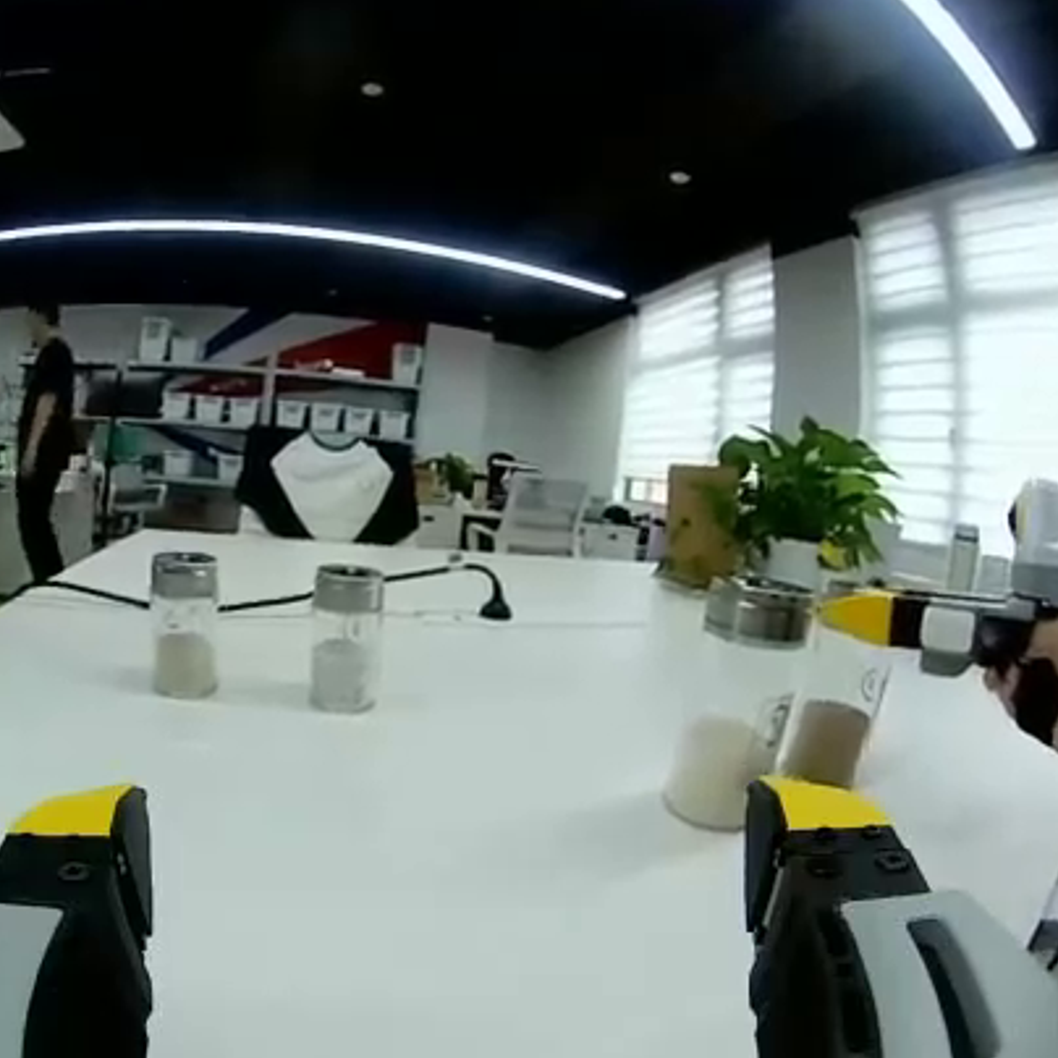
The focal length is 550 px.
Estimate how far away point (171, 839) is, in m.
0.178
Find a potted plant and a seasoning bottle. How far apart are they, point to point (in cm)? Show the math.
Potted plant: pixel (810, 496), depth ≈ 80.0 cm
Seasoning bottle: pixel (344, 593), depth ≈ 32.2 cm
Gap across the image ≈ 68.6 cm
Depth gap = 80.0 - 32.2 = 47.8 cm
Total distance = √(gap across the image² + depth gap²) = √(68.6² + 47.8²) = 83.6 cm
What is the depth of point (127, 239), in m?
3.437
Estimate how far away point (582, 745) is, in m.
0.318
